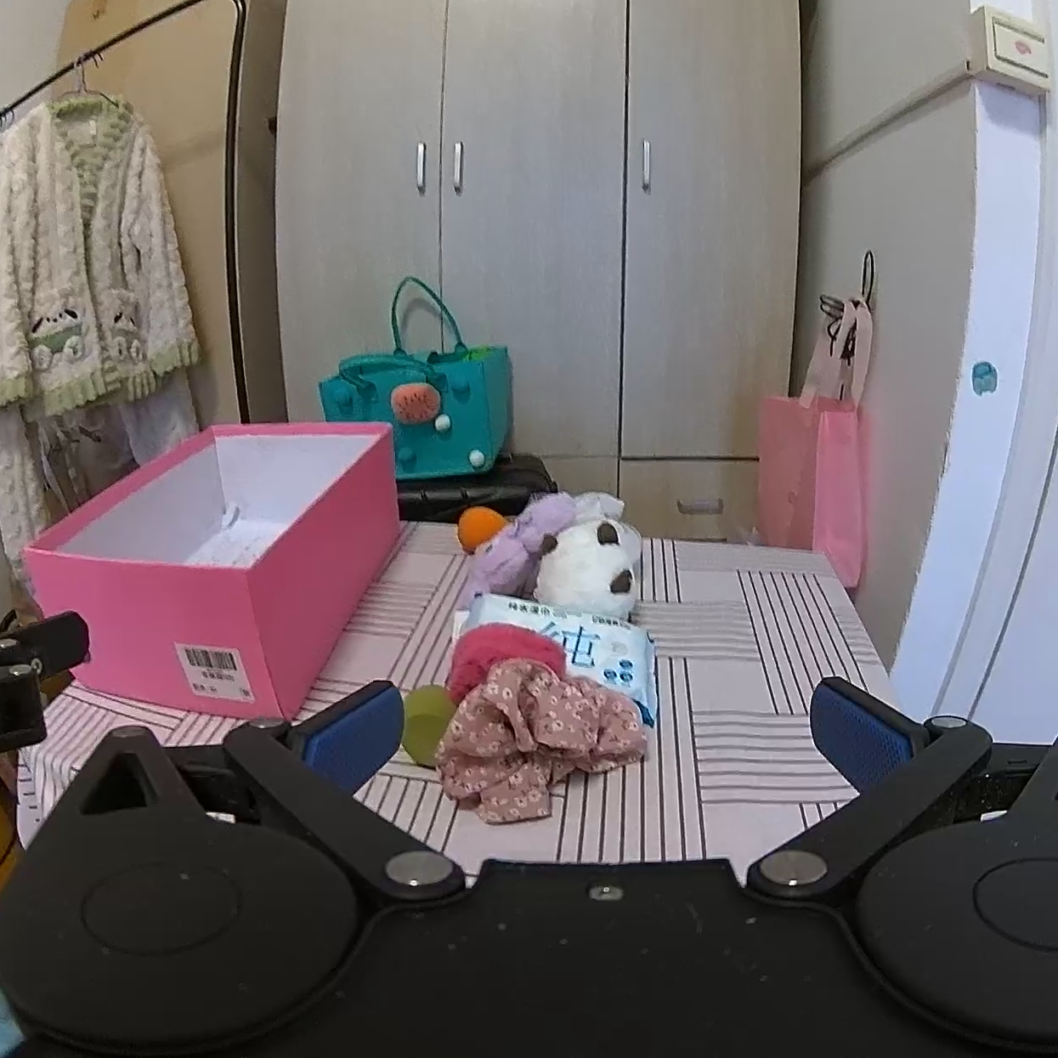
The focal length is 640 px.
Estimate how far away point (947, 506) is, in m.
0.661
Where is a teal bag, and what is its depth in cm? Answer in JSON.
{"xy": [421, 413], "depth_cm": 101.7}
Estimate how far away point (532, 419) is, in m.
1.254
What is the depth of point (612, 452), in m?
1.297
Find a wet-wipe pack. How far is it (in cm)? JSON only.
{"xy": [603, 647], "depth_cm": 40.0}
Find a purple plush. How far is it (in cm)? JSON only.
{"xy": [518, 549], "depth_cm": 47.5}
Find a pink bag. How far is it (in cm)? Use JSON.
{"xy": [816, 481], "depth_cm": 85.5}
